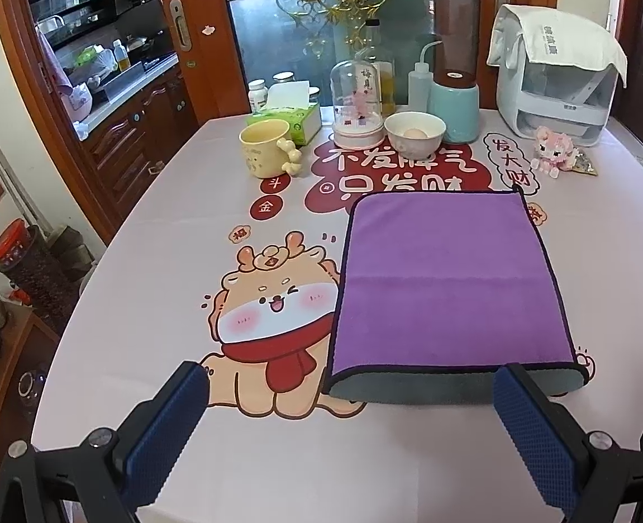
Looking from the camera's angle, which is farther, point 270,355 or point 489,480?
point 270,355

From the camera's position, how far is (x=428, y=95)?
60.0 cm

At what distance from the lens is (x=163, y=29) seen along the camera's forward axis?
1.59 meters

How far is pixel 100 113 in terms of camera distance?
47.78 inches

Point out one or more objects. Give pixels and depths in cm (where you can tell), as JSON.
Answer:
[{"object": "bowl", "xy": [415, 133], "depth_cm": 58.9}, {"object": "kitchen", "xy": [93, 41]}, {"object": "purple towel", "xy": [447, 281], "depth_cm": 40.9}]

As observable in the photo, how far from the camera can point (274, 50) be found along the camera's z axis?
29.54 inches

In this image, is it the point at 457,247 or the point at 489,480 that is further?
the point at 457,247

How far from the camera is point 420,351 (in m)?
0.35

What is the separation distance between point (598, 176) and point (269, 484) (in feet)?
2.53

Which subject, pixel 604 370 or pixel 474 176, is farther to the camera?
pixel 474 176

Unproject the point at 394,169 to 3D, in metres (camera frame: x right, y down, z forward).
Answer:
(0.128, -0.166, 0.591)

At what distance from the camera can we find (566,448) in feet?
0.19

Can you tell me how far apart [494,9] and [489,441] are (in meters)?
0.84

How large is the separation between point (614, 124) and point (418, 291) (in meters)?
3.29

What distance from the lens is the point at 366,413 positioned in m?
0.32

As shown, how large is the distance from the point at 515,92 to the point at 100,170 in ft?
5.13

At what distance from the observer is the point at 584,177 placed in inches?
20.51

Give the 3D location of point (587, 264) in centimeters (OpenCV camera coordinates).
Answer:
(38.7, 0.2, 39.2)
